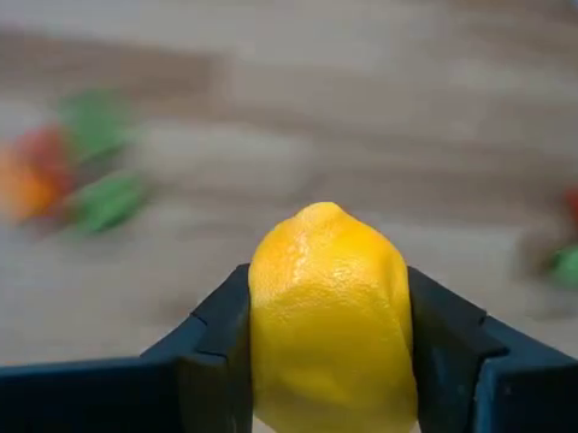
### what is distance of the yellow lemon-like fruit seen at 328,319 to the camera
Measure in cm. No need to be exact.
Estimated at 8 centimeters.

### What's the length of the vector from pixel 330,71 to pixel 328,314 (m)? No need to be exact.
I'd say 0.18 meters.

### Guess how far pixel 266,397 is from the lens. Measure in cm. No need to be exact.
The depth is 8 centimeters.

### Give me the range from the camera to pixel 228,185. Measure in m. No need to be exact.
The depth is 0.23 meters.

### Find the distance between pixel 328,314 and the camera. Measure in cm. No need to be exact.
Roughly 8 centimeters.

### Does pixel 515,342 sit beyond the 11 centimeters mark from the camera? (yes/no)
No

